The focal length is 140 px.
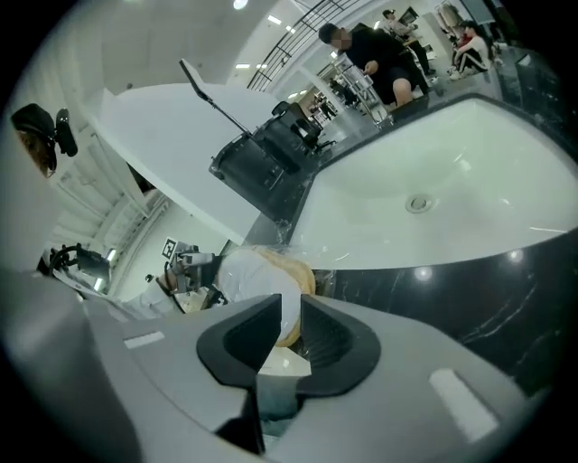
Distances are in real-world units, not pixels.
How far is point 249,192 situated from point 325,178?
96.0cm

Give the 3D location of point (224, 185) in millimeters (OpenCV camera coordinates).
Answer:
(-451, -287, 839)

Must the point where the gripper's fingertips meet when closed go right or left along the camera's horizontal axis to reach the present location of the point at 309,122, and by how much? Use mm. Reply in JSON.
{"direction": "right", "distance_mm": 296}

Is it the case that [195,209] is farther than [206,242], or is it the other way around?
[206,242]

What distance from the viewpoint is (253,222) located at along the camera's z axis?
922 mm

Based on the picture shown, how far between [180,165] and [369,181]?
998 millimetres

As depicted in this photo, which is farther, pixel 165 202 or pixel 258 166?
pixel 165 202

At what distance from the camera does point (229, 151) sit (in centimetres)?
105.1

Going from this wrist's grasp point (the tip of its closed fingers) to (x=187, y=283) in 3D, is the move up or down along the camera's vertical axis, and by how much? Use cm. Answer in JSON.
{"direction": "down", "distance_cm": 9.7}

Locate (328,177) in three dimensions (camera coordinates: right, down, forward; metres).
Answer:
(0.103, -0.145, 0.367)

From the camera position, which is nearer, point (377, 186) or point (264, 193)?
point (377, 186)

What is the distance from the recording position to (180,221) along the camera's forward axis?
11.369ft

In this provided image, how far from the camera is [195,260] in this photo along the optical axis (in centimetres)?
29.9

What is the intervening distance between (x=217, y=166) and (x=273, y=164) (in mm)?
547

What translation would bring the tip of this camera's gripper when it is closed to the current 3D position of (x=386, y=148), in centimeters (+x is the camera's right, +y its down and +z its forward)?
(22.3, -23.4, 14.1)

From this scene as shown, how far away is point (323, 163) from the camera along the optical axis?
0.386 m

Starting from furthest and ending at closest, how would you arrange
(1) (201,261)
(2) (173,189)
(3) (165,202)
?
(3) (165,202) > (2) (173,189) > (1) (201,261)

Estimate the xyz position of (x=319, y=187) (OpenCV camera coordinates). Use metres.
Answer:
(0.075, -0.113, 0.362)

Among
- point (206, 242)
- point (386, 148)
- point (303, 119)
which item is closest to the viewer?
point (386, 148)

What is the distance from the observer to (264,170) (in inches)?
49.09

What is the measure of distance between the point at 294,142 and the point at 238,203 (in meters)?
1.448

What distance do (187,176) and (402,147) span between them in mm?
1008

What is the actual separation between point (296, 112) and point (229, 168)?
1.618 m

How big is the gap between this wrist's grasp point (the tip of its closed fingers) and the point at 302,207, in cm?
25.3

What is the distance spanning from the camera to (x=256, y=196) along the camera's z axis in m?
1.203

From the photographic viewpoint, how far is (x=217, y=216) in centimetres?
77.1

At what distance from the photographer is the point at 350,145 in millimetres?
318
